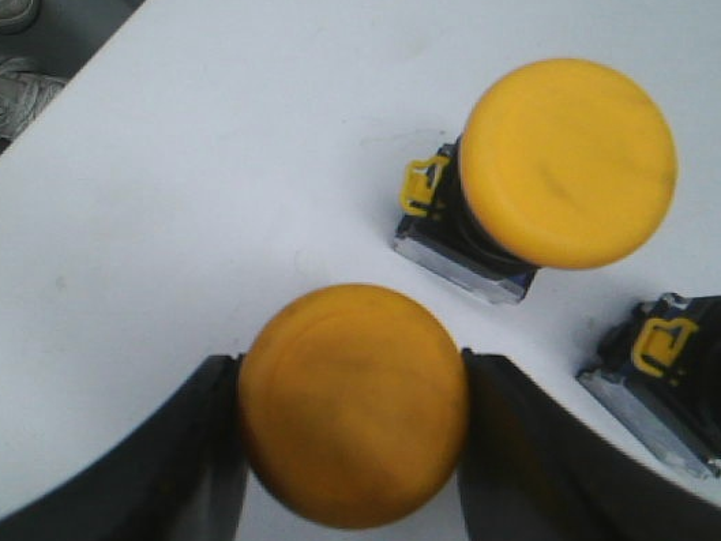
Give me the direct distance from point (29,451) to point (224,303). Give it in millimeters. 60
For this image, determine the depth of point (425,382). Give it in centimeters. 11.0
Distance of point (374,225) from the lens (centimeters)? 18.7
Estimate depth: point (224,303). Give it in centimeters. 18.0
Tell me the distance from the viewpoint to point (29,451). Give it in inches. 6.7
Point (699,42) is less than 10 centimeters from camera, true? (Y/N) N
